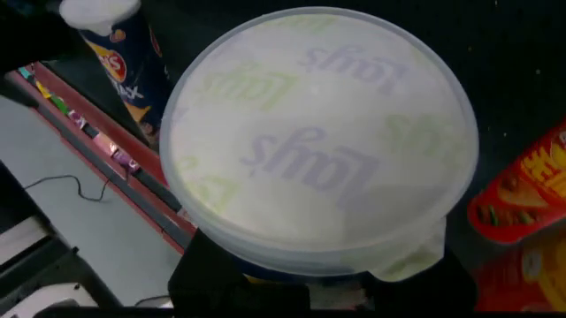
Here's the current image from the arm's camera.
<question>distance pixel (134,74) and pixel (531,180)
A: 392mm
B: 783mm</question>
<answer>A: 392mm</answer>
<question>Which is nearer in depth, pixel (65,201) or pixel (134,74)?
A: pixel (134,74)
B: pixel (65,201)</question>
<answer>A: pixel (134,74)</answer>
<question>distance from camera to pixel (531,180)?
A: 488mm
B: 892mm
C: 267mm
D: 1628mm</question>
<answer>C: 267mm</answer>
<question>closest to cam between pixel (85,285) and pixel (110,153)?
A: pixel (85,285)
B: pixel (110,153)</question>
<answer>A: pixel (85,285)</answer>
<question>Need to know the nearer one: pixel (109,123) or pixel (107,150).
A: pixel (107,150)
B: pixel (109,123)</question>
<answer>B: pixel (109,123)</answer>
<question>Distance from pixel (109,123) to pixel (85,285)?
A: 397mm
B: 250mm</question>
<answer>B: 250mm</answer>
